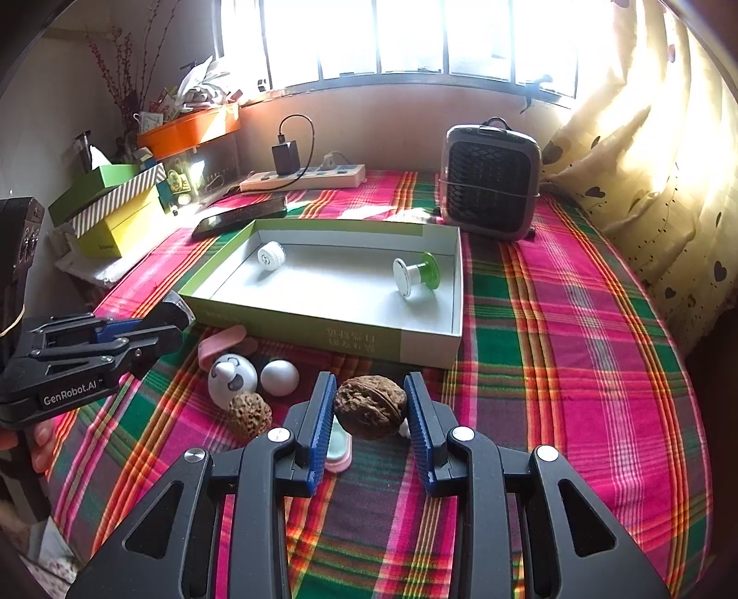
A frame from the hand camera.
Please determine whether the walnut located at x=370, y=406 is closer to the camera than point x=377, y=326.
Yes.
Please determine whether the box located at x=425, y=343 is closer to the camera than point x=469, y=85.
Yes.
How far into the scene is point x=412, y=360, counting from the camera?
19.1 cm.
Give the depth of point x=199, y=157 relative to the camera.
The camera is 50.3 cm from point x=199, y=157.
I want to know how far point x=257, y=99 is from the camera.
Around 53.8 cm.
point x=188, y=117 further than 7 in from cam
Yes.
